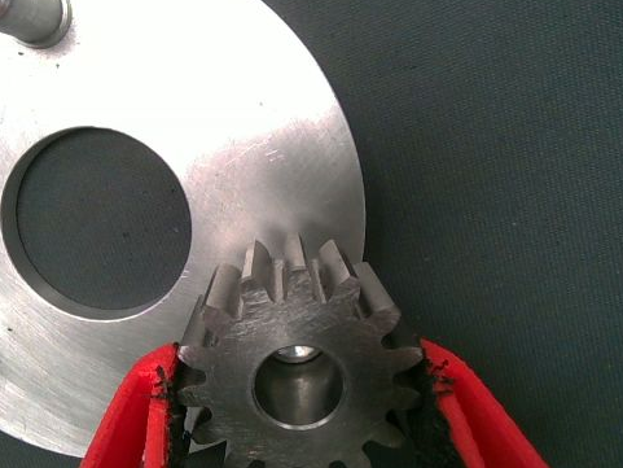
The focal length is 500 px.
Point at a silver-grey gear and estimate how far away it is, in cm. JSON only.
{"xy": [293, 361], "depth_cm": 9.3}
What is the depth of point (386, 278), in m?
0.134
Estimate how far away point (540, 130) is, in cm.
12.5
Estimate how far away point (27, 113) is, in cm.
12.4
